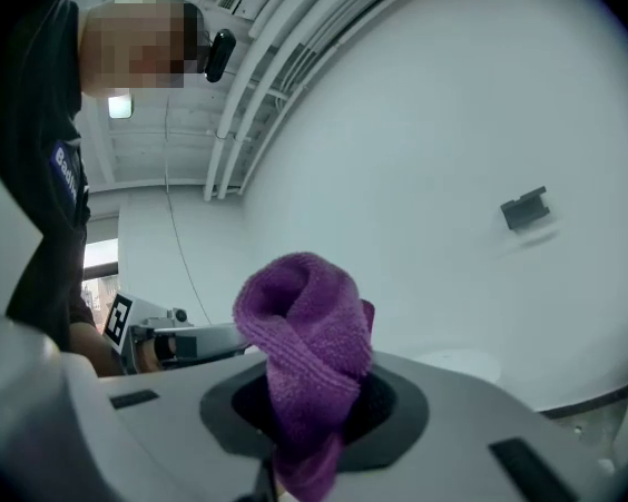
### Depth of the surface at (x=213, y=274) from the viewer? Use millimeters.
1656 mm.

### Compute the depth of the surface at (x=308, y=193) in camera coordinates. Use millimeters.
1190 mm.

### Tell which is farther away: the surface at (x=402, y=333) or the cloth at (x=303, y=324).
The surface at (x=402, y=333).

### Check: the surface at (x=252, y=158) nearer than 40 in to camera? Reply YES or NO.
NO.

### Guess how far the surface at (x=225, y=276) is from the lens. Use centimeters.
172.1 cm.

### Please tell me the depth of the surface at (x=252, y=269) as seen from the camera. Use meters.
1.913 m.

